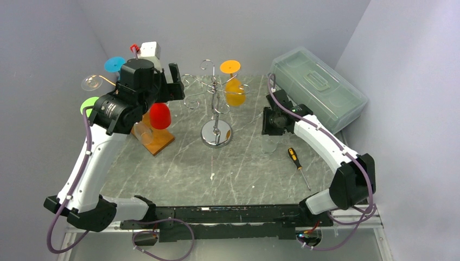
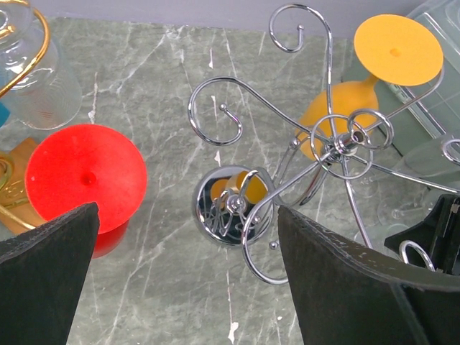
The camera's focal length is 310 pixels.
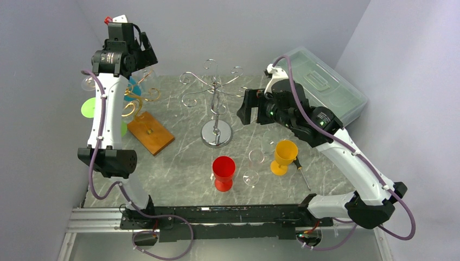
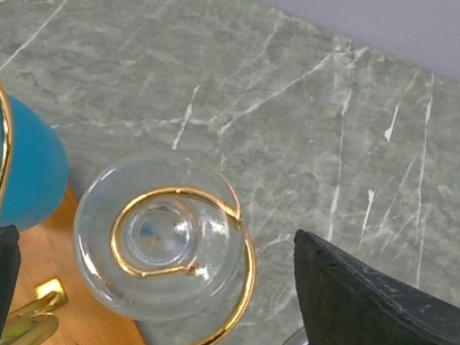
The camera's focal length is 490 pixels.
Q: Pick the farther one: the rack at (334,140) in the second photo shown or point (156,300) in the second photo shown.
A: Point (156,300) in the second photo shown
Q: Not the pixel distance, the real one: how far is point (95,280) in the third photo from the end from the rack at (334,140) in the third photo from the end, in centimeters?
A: ~41.1 cm
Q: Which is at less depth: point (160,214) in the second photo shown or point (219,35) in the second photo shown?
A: Point (160,214) in the second photo shown
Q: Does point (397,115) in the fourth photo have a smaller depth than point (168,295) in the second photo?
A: No
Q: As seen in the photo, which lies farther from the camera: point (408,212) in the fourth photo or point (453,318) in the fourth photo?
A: Point (408,212) in the fourth photo
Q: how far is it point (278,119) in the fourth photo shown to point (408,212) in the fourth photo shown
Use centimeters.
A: ~17.8 cm
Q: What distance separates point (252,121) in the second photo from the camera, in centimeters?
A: ~61.4 cm
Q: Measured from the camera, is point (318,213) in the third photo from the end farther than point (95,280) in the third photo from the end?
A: Yes
